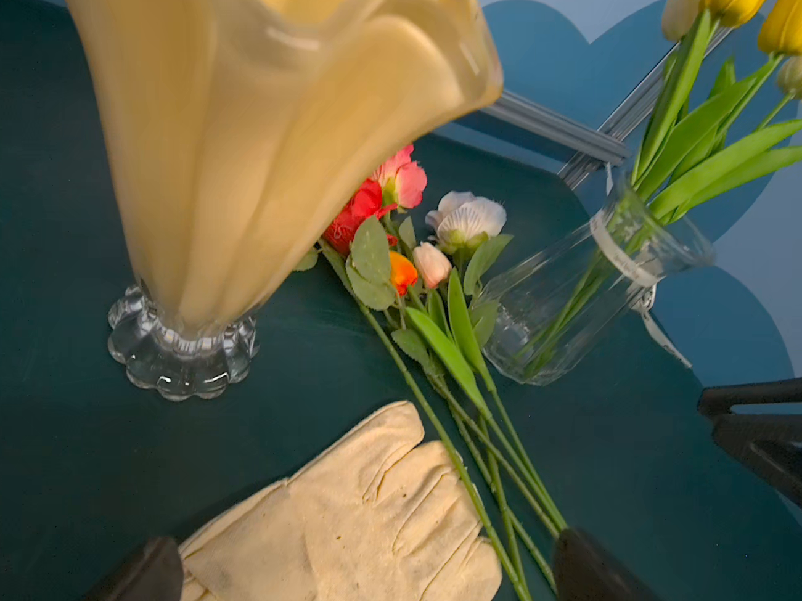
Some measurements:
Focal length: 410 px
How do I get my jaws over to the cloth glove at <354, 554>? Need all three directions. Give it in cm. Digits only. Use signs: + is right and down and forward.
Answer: -0.9, +14.7, +9.1
